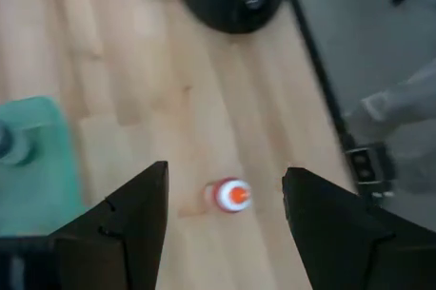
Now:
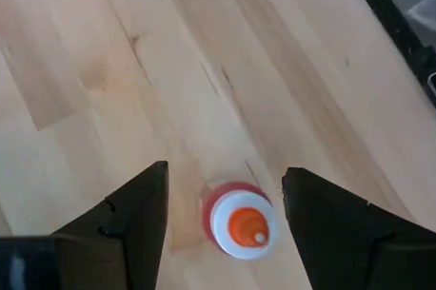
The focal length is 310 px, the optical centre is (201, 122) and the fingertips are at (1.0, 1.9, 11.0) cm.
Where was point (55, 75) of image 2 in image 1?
[136, 97]
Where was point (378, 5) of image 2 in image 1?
[330, 105]
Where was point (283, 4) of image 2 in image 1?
[276, 89]
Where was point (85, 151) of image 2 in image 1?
[144, 146]
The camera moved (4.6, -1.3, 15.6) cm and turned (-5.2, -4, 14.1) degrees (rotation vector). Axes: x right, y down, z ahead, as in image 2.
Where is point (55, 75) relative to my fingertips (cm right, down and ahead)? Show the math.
In image 1: (136, 97)
Lens distortion: small
Corrected for the turn = (136, 97) rotated by (5.2, 4, -14.1) degrees = (150, 83)
Parallax in x = 150 − 55 = 95 px
Pixels from centre = 150 − 201 = -51 px
Depth = (focal length × move right − pixels from centre × move ahead) / parallax = (310 × 4.6 − (-51) × 15.6) / 95 = (1426 − (-795.6)) / 95 = 2221.6 / 95 = 23.4 cm
Right of the camera = (x − centre x) × depth / focal length = (55 − 201) × 23.4 / 310 = -11.0 cm
Down from the camera = (y − centre y) × depth / focal length = (75 − 122) × 23.4 / 310 = -3.5 cm
From the fingertips = (right, down, depth) − fingertips = (-11.0, -3.5, 23.4) − (1.0, 1.9, 11.0) = (-12.0, -5.4, 12.4) cm
Between the fingers? no
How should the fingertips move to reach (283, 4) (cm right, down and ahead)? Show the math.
In image 1: (276, 89)
Lens distortion: small
Corrected for the turn = (276, 89) rotated by (5.2, 4, -14.1) degrees = (286, 39)
Parallax in y = 39 − 4 = 35 px
Pixels from centre = 39 − 122 = -83 px
Depth = (focal length × move down − pixels from centre × move ahead) / parallax = (310 × (-1.3) − (-83) × 15.6) / 35 = (-403 − (-1294.8)) / 35 = 891.8 / 35 = 25.5 cm
Right of the camera ≈ 6.8 cm
Down from the camera ≈ -9.9 cm
From the fingertips = (right, down, depth) − fingertips = (6.8, -9.9, 25.5) − (1.0, 1.9, 11.0) = (5.8, -11.8, 14.5) cm
Between the fingers? no
